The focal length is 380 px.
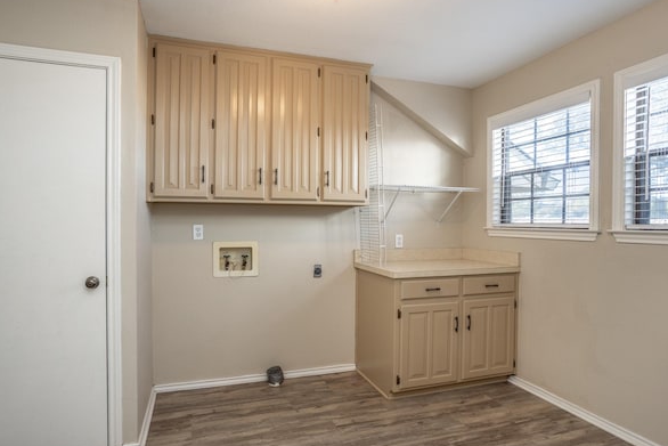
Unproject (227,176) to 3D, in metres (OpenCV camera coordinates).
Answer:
(-0.74, -0.32, 2.63)

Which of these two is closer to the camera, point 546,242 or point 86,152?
point 86,152

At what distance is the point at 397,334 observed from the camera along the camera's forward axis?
106 inches

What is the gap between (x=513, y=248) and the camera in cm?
309

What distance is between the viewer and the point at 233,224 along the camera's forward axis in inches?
116

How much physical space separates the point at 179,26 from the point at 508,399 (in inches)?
132

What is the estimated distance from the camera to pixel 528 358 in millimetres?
2949

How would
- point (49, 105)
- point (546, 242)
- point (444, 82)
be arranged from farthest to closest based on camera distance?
1. point (444, 82)
2. point (546, 242)
3. point (49, 105)

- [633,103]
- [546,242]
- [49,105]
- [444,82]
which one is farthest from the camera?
[444,82]

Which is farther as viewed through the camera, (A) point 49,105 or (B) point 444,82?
(B) point 444,82

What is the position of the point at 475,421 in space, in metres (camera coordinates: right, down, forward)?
(0.90, 1.26, 2.45)

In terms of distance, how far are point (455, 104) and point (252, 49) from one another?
1.83 meters

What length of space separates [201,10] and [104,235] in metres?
1.39

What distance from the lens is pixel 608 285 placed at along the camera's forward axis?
2.39 metres

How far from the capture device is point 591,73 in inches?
98.6

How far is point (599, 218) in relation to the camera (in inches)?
95.8

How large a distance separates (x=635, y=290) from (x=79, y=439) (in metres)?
3.18

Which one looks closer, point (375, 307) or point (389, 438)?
point (389, 438)

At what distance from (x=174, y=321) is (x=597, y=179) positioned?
119 inches

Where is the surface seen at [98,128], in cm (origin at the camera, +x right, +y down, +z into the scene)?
(-123, -49, 197)

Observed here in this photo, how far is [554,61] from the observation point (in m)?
2.76

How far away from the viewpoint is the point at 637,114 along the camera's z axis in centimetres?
228

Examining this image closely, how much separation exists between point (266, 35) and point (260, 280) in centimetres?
176
